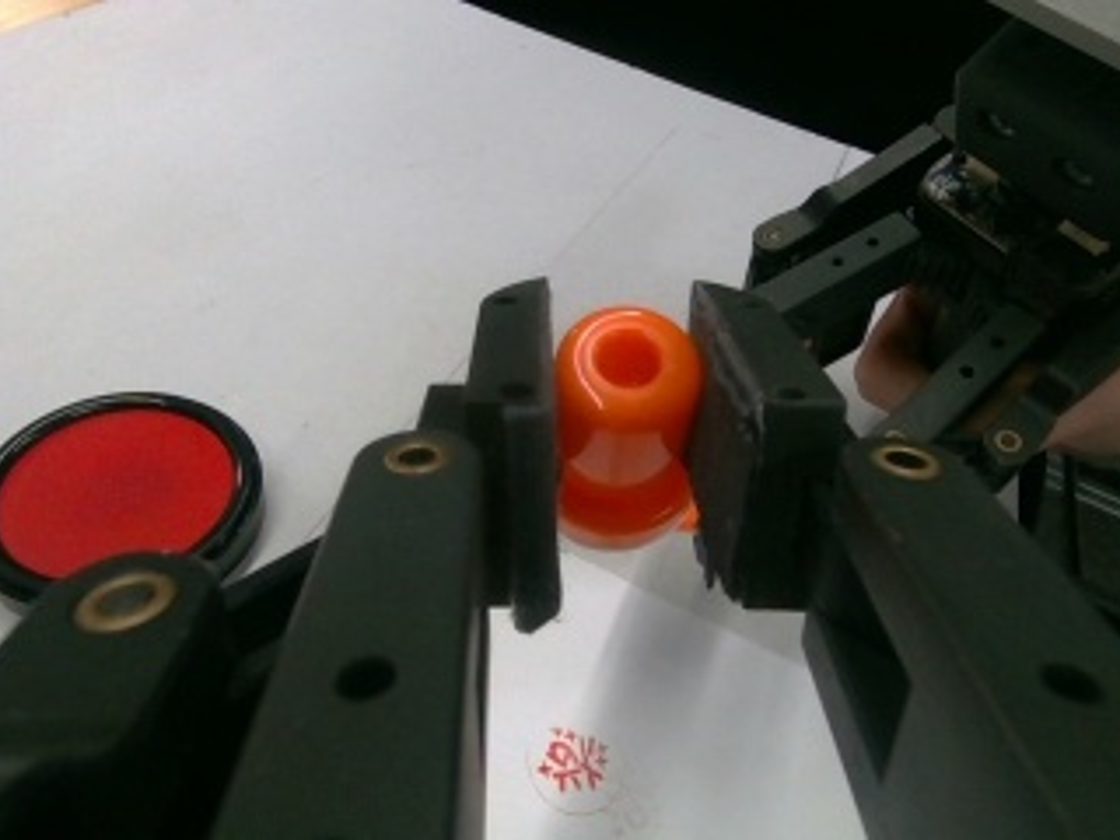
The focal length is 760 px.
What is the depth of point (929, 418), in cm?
16.2
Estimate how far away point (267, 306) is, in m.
0.269
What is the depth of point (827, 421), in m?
0.079
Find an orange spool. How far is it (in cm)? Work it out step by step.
Pixel: (624, 355)
Opposite edges: (630, 309), (630, 547)
Size in pixels = 547 - 309 = 238 px
Actual size ≈ 3.3 cm
Distance = focal length × actual size / size in pixels = 760 × 3.3 / 238 = 10.5 cm
